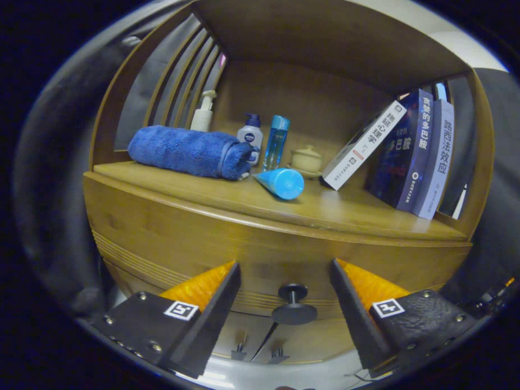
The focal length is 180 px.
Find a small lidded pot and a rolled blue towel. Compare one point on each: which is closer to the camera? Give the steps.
Small lidded pot: at (306, 158), depth ~ 36.4 cm
Rolled blue towel: at (190, 151), depth ~ 18.7 cm
Depths: 18.7 < 36.4
Closer: rolled blue towel
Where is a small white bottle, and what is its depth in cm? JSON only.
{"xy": [250, 135], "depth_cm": 38.3}
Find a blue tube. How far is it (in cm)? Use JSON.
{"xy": [280, 182], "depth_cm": 17.3}
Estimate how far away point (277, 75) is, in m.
0.41
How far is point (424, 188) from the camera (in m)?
0.25
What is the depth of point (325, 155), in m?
0.47
